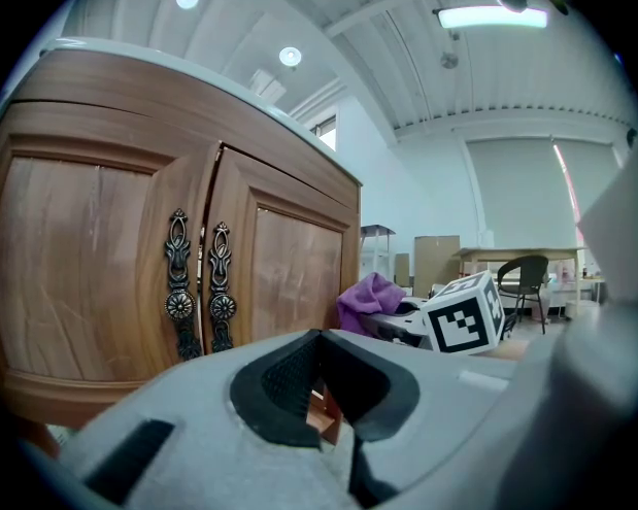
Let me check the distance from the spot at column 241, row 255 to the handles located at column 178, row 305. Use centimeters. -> About 7 centimeters.
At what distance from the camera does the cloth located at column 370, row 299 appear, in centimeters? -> About 23 centimeters.
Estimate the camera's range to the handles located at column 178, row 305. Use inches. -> About 3 inches.
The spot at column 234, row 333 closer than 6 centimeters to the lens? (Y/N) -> N.
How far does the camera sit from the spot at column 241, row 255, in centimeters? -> About 15 centimeters.
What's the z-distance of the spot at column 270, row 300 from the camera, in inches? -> About 7 inches.
